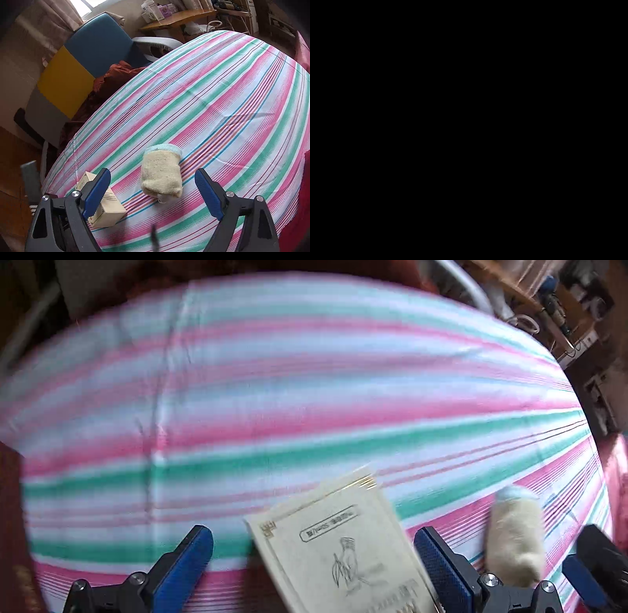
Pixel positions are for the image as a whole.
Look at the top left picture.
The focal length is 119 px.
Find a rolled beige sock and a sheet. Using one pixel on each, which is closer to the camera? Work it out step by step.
Rolled beige sock: pixel (161, 174), depth ≈ 13.9 cm
Sheet: pixel (222, 93), depth ≈ 18.5 cm
Comparison: 13.9 < 18.5
Answer: rolled beige sock
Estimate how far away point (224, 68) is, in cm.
20.4
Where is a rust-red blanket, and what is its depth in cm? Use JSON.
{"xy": [115, 77], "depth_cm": 35.6}
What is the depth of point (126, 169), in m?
0.215
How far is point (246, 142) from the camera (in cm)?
13.4
